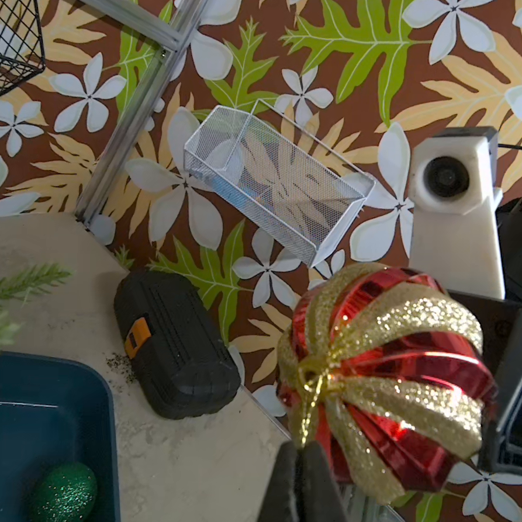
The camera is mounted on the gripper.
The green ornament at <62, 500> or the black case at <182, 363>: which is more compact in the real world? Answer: The green ornament.
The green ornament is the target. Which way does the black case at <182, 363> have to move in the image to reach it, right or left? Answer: Left.
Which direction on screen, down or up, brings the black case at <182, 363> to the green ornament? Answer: Down.
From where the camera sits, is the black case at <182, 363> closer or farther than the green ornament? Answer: Farther.
